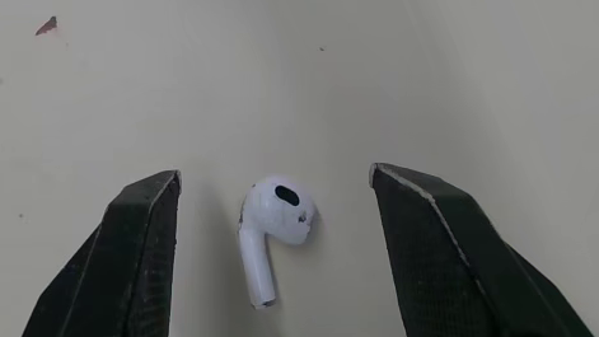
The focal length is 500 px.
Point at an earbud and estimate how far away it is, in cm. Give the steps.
Location: (276, 215)
Edge pixels: (246, 276), (293, 183)
Size in pixels = √((293 − 246)² + (276 − 183)²) = 104 px
True size ≈ 2.3 cm
Depth = focal length × true size ÷ size in pixels = 500 × 2.3 ÷ 104 = 11.1 cm
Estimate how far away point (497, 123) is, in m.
0.122
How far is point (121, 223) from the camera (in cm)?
7.3
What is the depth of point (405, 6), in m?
0.130
